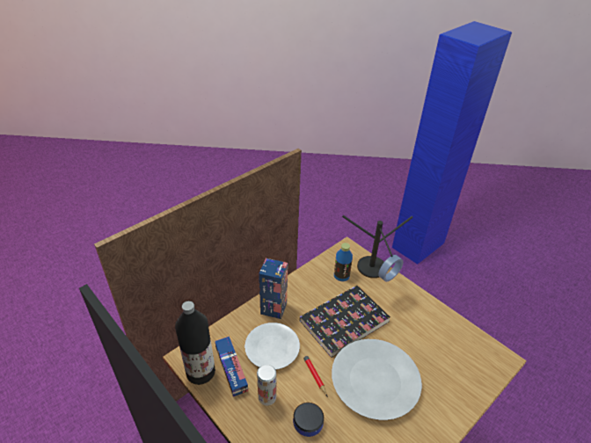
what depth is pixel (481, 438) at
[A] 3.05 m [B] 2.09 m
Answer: B
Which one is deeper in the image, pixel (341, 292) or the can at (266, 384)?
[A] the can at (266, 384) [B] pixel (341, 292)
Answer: B
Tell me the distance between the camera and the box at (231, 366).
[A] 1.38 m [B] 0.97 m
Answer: A
